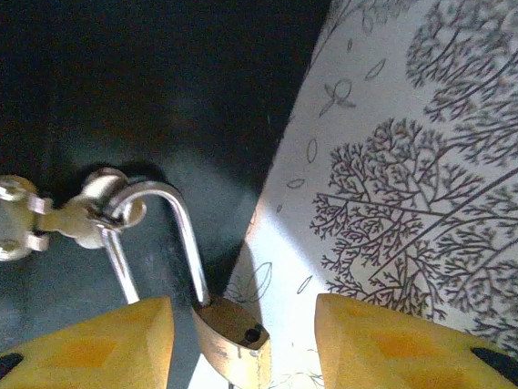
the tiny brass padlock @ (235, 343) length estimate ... 1.3 inches
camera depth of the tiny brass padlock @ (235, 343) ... 4.4 inches
